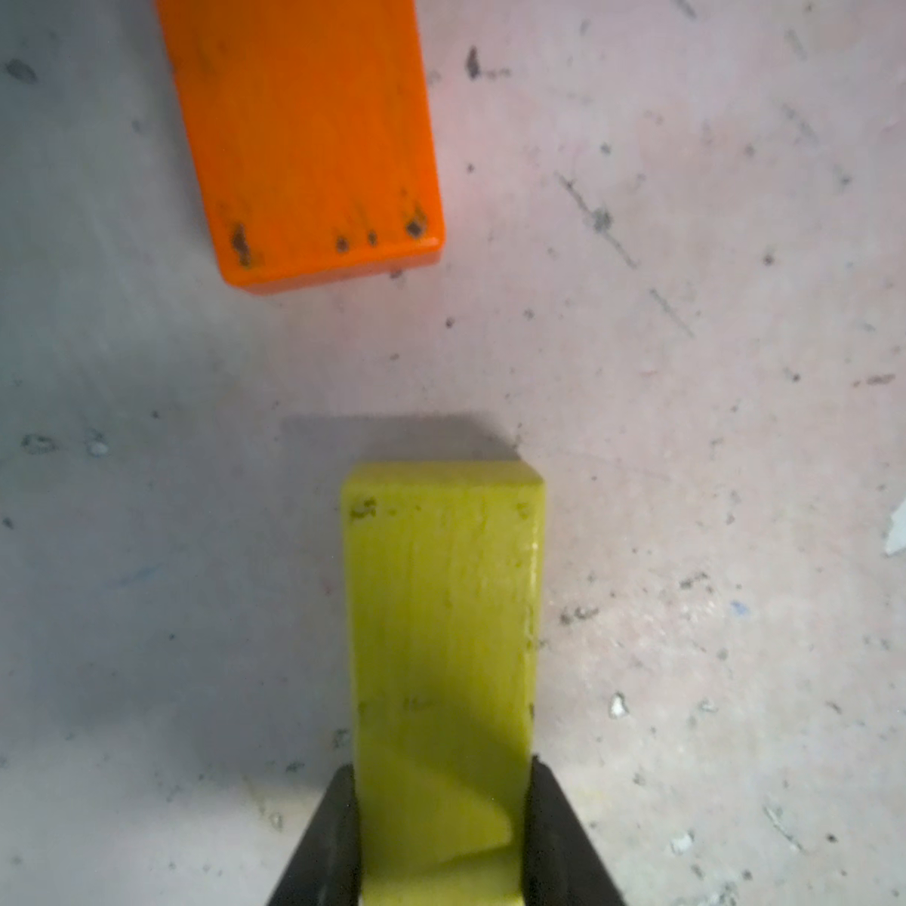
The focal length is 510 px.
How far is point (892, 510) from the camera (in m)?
0.086
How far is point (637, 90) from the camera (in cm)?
6.9
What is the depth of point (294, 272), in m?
0.063
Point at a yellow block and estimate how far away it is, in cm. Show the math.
Pixel: (442, 629)
Opposite edges: (351, 682), (534, 682)
Apparent size = 534 − 351 = 183 px
Actual size ≈ 2.7 cm
Depth = focal length × actual size / apparent size = 510 × 2.7 / 183 = 7.5 cm
